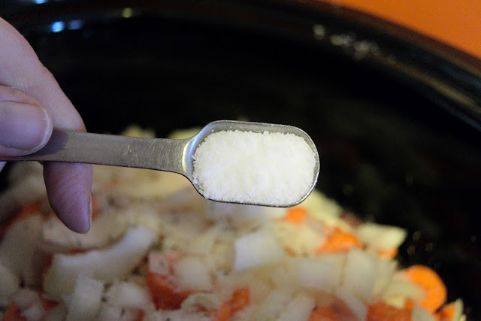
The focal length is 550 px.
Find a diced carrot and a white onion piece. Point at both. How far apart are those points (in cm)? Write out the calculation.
Diced carrot: pixel (428, 286), depth ≈ 22.8 cm
White onion piece: pixel (99, 262), depth ≈ 22.3 cm
Gap in the image plane ≈ 13.6 cm
Depth gap = 22.8 - 22.3 = 0.5 cm
Straight-line distance = sqrt(gap in the image plane^2 + depth gap^2) = sqrt(13.6^2 + 0.5^2) = 13.6 cm
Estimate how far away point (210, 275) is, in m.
0.22
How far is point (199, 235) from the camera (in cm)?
24.0
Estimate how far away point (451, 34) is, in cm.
27.2
